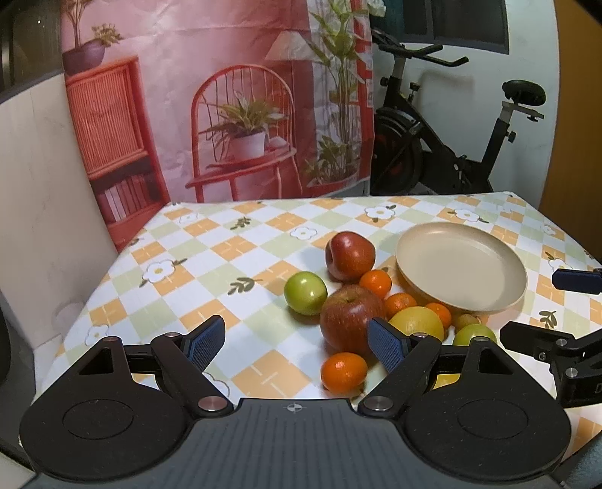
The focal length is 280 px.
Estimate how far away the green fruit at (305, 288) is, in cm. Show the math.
Actual size ≈ 4.6 cm
Opposite edges: (296, 311), (313, 273)
Size in the image = √((313 - 296)² + (311 - 273)²) = 42 px
Depth = focal length × actual size / size in the image = 280 × 4.6 / 42 = 30.7 cm
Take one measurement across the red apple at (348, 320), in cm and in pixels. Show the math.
Actual size ≈ 6.2 cm
Opposite edges: (338, 349), (362, 287)
Size in the image = √((362 - 338)² + (349 - 287)²) = 66 px
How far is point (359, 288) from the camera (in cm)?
26.2
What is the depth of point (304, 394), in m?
0.231
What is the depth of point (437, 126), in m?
1.341
